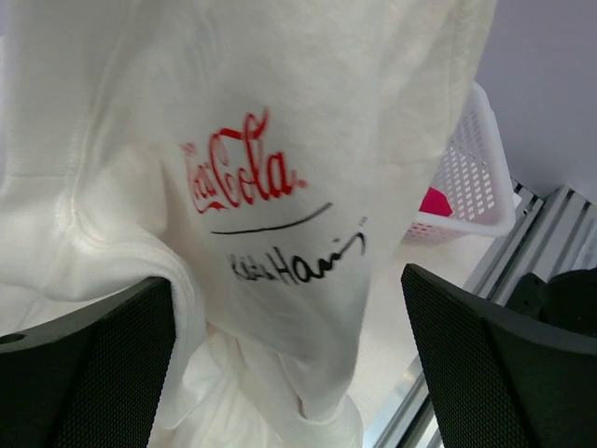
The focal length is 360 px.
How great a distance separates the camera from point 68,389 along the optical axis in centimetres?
7.4

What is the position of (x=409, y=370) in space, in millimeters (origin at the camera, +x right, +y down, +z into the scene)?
(118, 152, 387)

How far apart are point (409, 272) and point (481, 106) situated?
1.396 ft

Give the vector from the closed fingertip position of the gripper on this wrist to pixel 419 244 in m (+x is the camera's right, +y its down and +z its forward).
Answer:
(0.156, 0.002, 0.319)

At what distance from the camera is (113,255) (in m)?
0.122

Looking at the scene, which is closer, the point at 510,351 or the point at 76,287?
the point at 510,351

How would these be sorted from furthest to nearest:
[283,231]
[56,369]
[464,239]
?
[464,239]
[283,231]
[56,369]

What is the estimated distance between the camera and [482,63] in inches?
21.95

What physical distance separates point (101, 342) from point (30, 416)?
2.2 cm

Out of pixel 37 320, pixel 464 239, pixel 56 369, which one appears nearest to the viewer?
pixel 56 369

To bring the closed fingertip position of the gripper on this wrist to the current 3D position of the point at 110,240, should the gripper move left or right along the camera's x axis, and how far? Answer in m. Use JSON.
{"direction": "left", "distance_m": 0.063}

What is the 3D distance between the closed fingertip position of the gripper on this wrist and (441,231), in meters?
0.306

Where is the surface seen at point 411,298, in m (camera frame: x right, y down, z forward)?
(0.044, 0.028, 0.142)

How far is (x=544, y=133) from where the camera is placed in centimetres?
56.0

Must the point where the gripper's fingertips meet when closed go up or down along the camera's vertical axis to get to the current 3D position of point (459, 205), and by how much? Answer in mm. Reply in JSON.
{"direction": "up", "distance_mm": 46}

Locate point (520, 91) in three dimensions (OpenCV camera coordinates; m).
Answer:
(0.335, -0.206, 0.548)

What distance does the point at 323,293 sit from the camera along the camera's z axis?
116mm

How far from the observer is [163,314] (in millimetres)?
125

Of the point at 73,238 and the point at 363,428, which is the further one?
the point at 363,428

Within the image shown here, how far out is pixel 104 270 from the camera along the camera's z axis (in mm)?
121

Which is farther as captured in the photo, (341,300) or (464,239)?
(464,239)

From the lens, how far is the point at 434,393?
0.390 feet

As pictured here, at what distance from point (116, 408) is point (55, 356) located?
3.2 cm

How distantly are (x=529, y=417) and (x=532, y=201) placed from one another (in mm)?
621

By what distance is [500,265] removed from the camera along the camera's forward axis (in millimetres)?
487

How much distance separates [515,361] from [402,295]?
1.205ft

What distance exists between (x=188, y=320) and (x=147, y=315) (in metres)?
0.029
